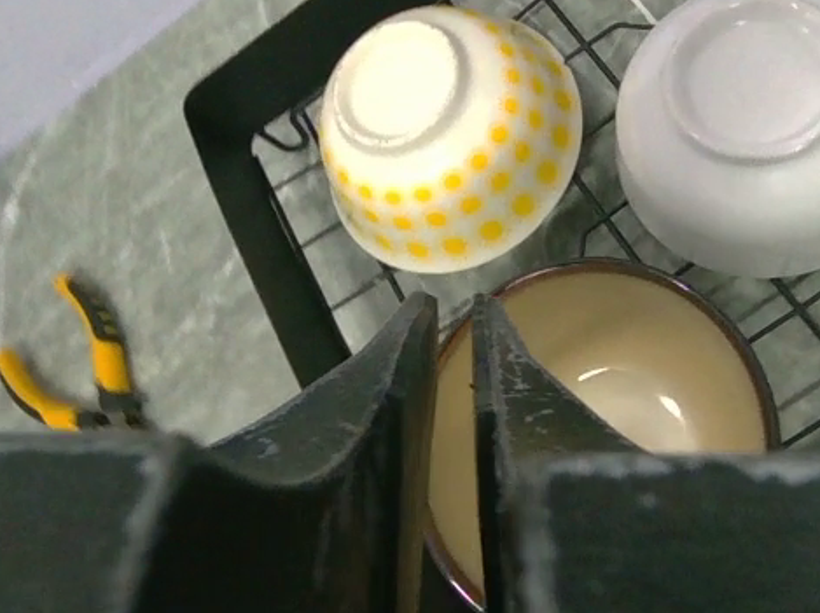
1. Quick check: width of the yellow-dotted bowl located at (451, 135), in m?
about 0.105 meters
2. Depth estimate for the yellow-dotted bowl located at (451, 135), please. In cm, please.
about 27.9 centimeters
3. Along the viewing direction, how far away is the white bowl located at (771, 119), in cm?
about 23.7 centimeters
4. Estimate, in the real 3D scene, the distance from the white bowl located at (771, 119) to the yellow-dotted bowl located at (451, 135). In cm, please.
about 11.1 centimeters
